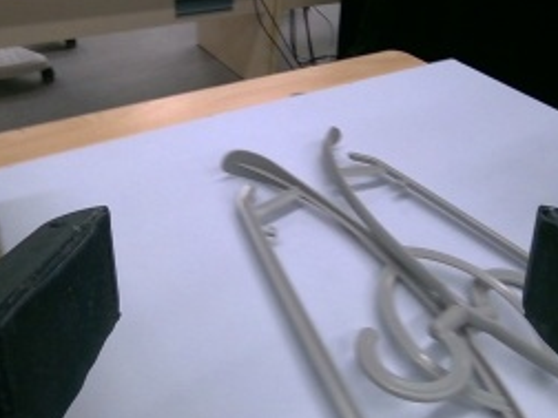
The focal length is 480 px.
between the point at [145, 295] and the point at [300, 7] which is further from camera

the point at [300, 7]

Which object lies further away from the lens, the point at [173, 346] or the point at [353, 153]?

the point at [353, 153]

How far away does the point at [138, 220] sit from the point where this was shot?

374 mm

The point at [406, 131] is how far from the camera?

518 mm

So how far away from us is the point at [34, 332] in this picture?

67 mm

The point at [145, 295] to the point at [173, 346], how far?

46 mm

